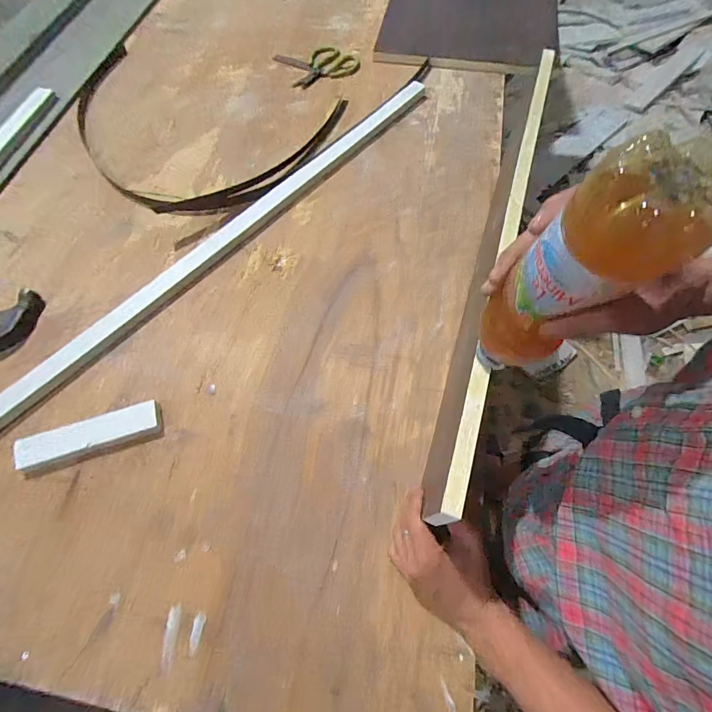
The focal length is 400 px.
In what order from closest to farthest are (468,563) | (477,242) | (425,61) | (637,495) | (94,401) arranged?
(637,495) < (468,563) < (94,401) < (477,242) < (425,61)

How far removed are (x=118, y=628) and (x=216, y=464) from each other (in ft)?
0.64

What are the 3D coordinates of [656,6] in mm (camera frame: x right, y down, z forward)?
(1478, -1718, 1963)

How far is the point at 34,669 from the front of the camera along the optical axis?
0.42 m

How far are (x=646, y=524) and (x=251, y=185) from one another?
722 millimetres

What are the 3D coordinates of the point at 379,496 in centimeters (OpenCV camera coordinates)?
(2.9, 17.3, 49.4)

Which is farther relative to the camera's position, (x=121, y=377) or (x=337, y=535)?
(x=121, y=377)

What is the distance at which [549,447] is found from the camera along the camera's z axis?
534 mm

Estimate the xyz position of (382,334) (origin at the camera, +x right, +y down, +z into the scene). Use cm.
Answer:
(4.0, -3.3, 60.3)

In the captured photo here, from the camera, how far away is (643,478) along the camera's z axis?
0.29m

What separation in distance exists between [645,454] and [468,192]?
0.58 metres

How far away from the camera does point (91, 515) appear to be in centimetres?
49.2

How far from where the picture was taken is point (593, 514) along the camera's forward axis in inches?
13.25

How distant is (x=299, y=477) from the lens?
1.652 ft

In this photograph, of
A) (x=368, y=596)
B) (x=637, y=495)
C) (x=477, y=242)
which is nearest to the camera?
(x=637, y=495)

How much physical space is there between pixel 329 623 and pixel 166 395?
1.164 ft

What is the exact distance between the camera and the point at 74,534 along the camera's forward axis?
484 millimetres

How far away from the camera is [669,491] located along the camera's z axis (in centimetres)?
25.6

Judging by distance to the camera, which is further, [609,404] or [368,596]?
[609,404]

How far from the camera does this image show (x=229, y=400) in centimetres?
55.9

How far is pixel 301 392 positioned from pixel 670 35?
2627 millimetres

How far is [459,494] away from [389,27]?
5.226 feet

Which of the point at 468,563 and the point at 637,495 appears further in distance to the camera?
the point at 468,563
